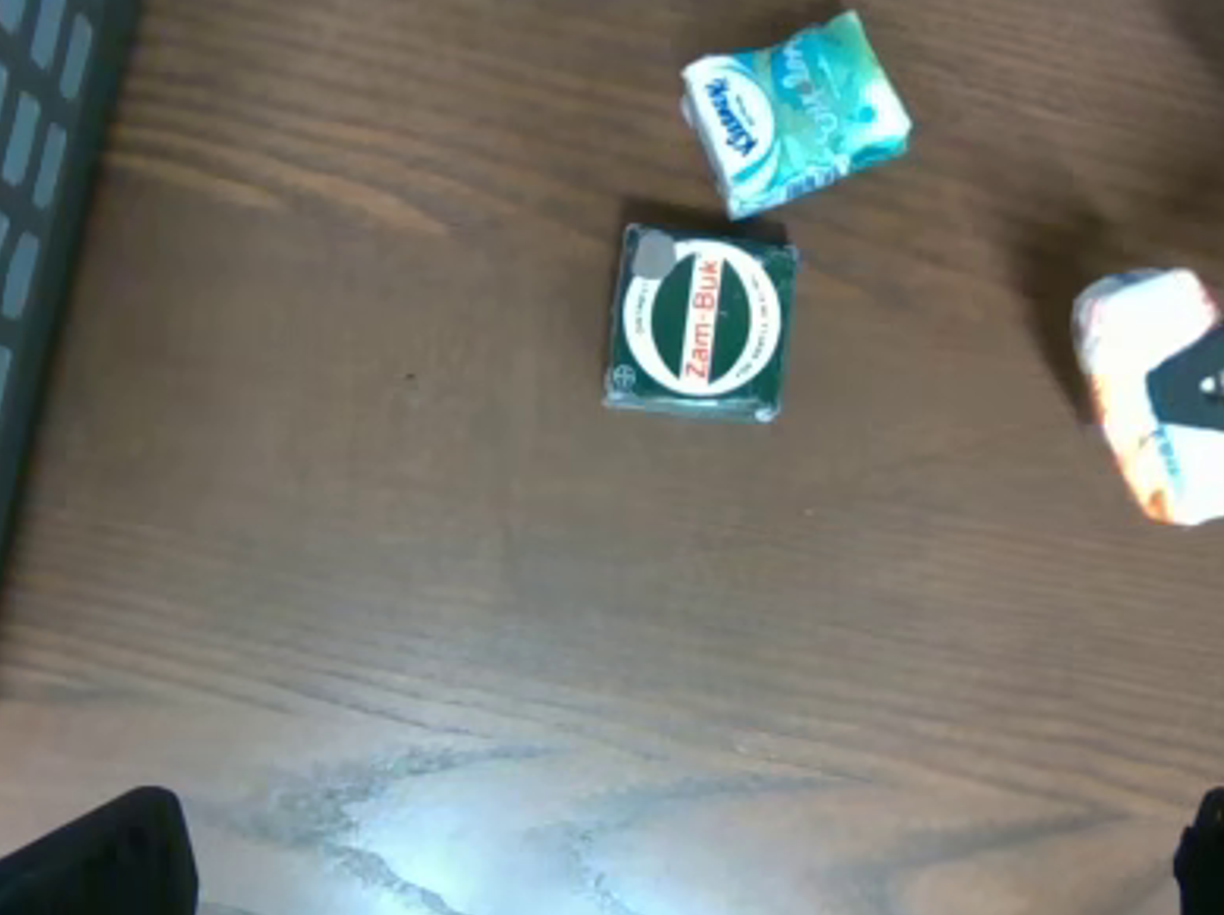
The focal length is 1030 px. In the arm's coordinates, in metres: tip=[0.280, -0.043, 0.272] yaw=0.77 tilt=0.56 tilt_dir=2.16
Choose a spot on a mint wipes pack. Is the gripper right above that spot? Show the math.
Mint wipes pack: pixel (791, 108)
Where the gripper would land: (587, 653)
Error right in the image ≈ 0.066 m
Error up in the image ≈ 0.192 m
Image right, in the arm's axes = (cos(yaw), sin(yaw)) = (cos(0.77), sin(0.77)) = (0.718, 0.696)
Image up, in the arm's axes = (-sin(yaw), cos(yaw)) = (-0.696, 0.718)
Move = error right × image right + error up × image up = 0.066 × (0.718, 0.696) + 0.192 × (-0.696, 0.718) = (-0.086, 0.184) m
New position = tip + move = (0.280, -0.043) + (-0.086, 0.184) = (0.194, 0.141) m
Distance to move = √((-0.086)² + 0.184²) = 0.203 m
Lined up (within 0.02 m)? 0.203 ≥ 0.02, so no
